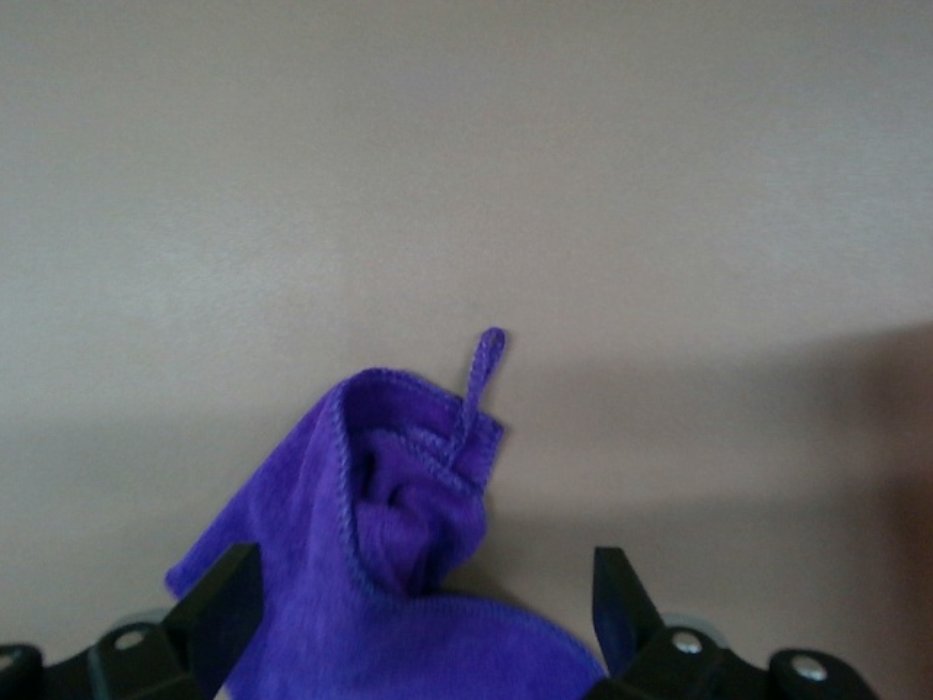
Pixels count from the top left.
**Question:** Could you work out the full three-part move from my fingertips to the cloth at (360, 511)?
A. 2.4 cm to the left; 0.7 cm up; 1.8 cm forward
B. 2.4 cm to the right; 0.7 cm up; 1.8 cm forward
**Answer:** A

